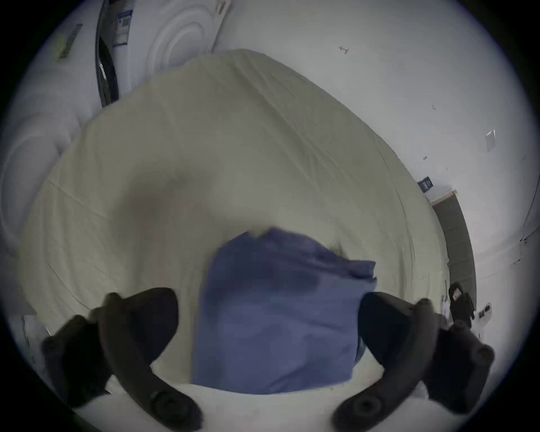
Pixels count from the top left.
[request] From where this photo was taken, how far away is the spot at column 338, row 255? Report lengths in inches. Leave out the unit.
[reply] 8.7
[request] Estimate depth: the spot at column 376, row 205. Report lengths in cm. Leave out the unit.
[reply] 33.5
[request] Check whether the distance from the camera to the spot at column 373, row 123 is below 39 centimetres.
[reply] No.
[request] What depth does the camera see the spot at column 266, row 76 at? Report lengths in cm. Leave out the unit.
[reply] 38.1
